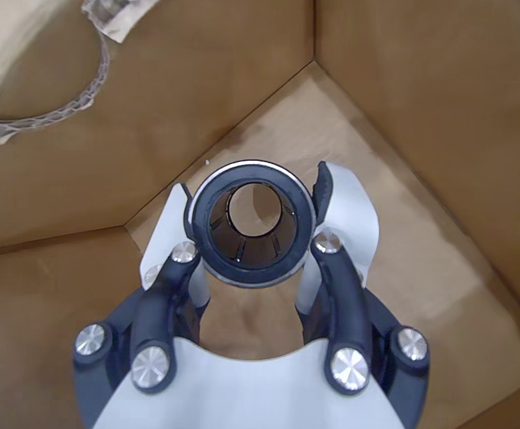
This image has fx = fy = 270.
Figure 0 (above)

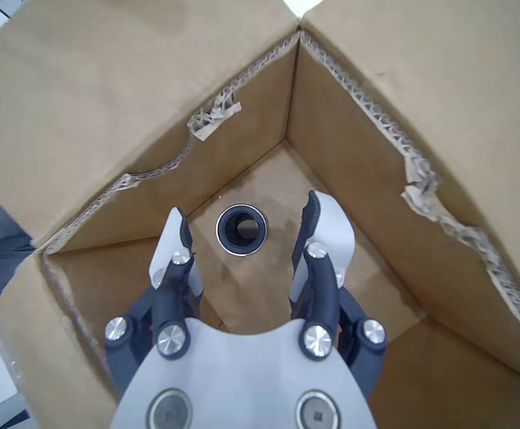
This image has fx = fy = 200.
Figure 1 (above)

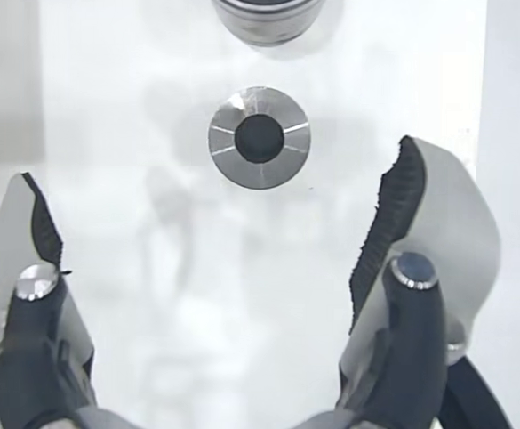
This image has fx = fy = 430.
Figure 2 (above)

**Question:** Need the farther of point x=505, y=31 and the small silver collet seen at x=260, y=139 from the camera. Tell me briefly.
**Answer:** Point x=505, y=31 is deeper.

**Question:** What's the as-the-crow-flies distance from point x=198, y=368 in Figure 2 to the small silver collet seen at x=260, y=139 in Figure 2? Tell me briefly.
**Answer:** Looks like 139 mm.

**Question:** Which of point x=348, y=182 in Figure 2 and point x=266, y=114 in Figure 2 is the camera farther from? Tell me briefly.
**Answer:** Point x=348, y=182 in Figure 2 sits farther back.

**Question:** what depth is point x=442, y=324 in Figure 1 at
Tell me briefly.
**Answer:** 192 mm.

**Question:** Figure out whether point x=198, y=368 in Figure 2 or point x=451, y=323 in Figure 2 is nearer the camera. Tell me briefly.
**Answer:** Point x=451, y=323 in Figure 2 is in front.

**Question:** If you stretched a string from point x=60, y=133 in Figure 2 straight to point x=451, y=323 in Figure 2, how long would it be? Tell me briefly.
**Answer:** Approximately 196 mm.

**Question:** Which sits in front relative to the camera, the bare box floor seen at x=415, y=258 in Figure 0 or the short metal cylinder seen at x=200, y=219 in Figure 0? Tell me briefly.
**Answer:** Should be the short metal cylinder.

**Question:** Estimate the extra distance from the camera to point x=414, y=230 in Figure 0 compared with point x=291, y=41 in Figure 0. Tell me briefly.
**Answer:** 39 mm farther.

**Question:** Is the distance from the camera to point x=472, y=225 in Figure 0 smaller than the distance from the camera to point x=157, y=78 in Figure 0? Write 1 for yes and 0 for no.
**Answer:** 0

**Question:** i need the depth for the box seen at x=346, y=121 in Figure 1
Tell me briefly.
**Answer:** About 125 mm from the camera.

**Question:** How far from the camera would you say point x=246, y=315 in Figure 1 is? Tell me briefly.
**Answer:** Somewhere near 250 mm.

